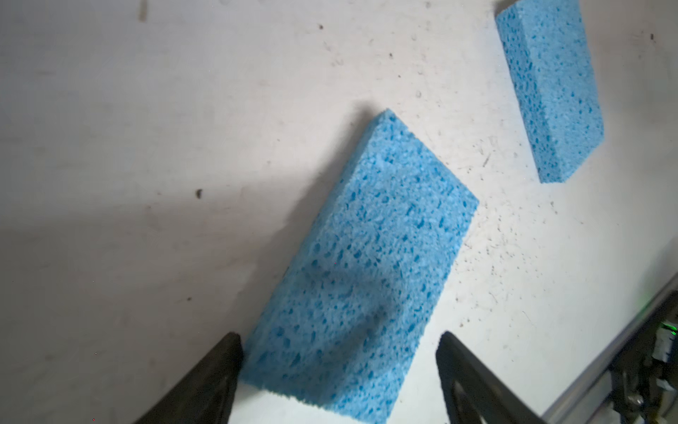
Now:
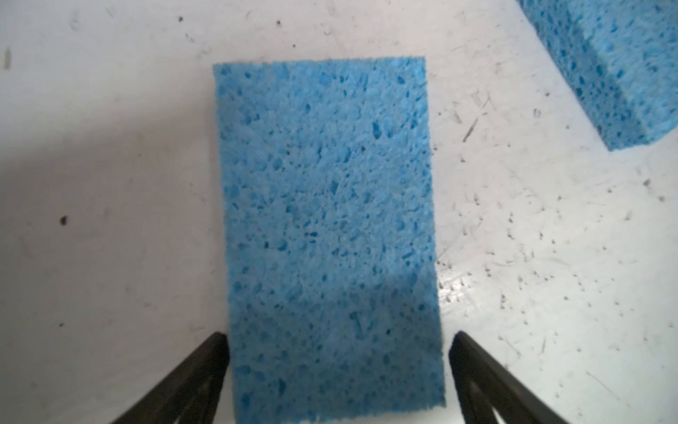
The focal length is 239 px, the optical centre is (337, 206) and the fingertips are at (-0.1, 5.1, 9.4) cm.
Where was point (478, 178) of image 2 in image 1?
[488, 191]
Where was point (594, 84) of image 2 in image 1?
[543, 144]
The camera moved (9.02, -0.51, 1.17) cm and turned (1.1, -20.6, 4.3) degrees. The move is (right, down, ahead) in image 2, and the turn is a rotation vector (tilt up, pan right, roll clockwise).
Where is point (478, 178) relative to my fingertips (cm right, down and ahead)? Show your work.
In image 1: (488, 191)
Lens distortion: small
With the camera's turn undone = (488, 191) rotated by (-1.1, 20.6, -4.3) degrees = (650, 171)
Disparity in x = 650 - 478 = 172 px
Pixels from centre = 650 - 337 = 313 px
Depth = (focal length * move right - pixels from centre * move ahead) / disparity = (239 * 9.02 - 313 * 1.17) / 172 = (2155.78 - 366.21) / 172 = 1789.57 / 172 = 10.4 cm
Right of the camera = (x - centre x) * depth / focal length = (478 - 337) * 10.4 / 239 = 6.1 cm
Down from the camera = (y - centre y) * depth / focal length = (178 - 206) * 10.4 / 239 = -1.2 cm
Offset = (right, down, depth) - fingertips = (6.1, -1.2, 10.4) - (-0.1, 5.1, 9.4) = (6.2, -6.3, 1.0) cm
Would the fingertips close on that exact spot? no
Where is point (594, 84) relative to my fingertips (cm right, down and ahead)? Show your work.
In image 1: (543, 144)
Lens distortion: small
With the camera's turn undone = (543, 144) rotated by (-1.1, 20.6, -4.3) degrees = (761, 87)
Disparity in x = 761 - 594 = 167 px
Pixels from centre = 761 - 337 = 424 px
Depth = (focal length * move right - pixels from centre * move ahead) / disparity = (239 * 9.02 - 424 * 1.17) / 167 = (2155.78 - 496.08) / 167 = 1659.7 / 167 = 9.9 cm
Right of the camera ~ 10.8 cm
Down from the camera ~ -4.8 cm
Offset = (right, down, depth) - fingertips = (10.8, -4.8, 9.9) - (-0.1, 5.1, 9.4) = (10.9, -9.9, 0.5) cm
Would the fingertips close on that exact spot? no
